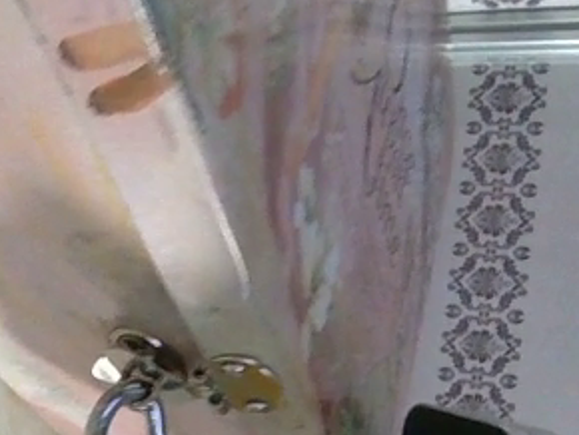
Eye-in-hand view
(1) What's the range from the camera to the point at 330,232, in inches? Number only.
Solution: 6
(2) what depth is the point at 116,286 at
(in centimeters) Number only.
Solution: 13
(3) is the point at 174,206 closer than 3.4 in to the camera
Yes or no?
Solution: no
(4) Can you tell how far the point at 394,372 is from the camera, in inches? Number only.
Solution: 9
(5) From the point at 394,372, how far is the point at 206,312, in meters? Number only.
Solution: 0.11
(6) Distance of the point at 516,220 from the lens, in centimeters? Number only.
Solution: 75
